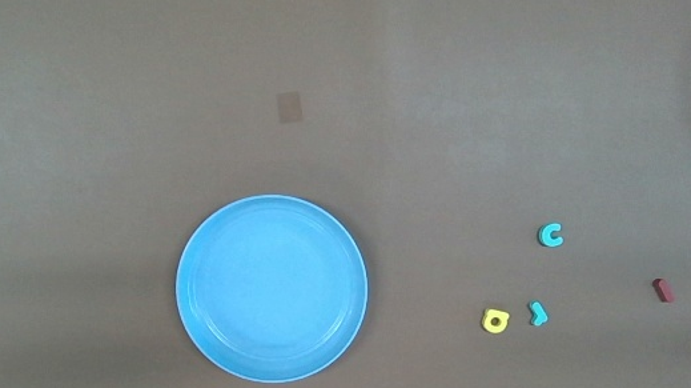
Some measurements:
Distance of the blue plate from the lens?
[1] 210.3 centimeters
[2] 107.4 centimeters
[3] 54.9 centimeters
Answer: 3
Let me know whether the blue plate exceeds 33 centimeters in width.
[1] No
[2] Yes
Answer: 1
